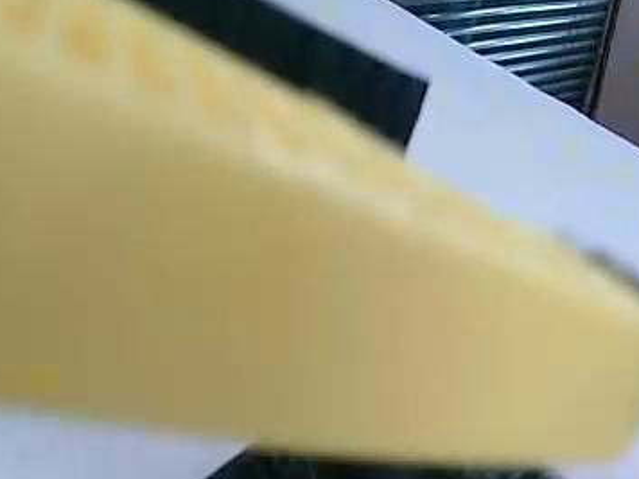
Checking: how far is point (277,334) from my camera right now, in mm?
66 millimetres
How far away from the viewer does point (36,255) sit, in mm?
57 millimetres
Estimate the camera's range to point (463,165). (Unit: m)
0.452 metres
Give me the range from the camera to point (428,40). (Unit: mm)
607 millimetres
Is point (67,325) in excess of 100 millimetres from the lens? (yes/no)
No
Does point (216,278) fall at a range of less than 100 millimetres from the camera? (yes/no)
Yes
